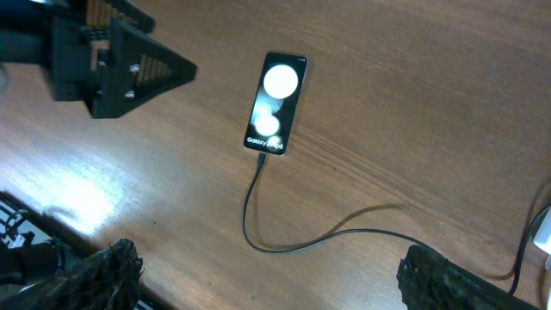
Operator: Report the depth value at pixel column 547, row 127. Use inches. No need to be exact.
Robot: 15
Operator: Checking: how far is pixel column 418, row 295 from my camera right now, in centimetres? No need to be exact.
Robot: 8
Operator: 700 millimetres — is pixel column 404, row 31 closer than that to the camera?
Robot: Yes
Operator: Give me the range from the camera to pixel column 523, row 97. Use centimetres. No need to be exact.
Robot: 39
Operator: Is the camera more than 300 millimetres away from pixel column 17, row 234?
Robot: Yes
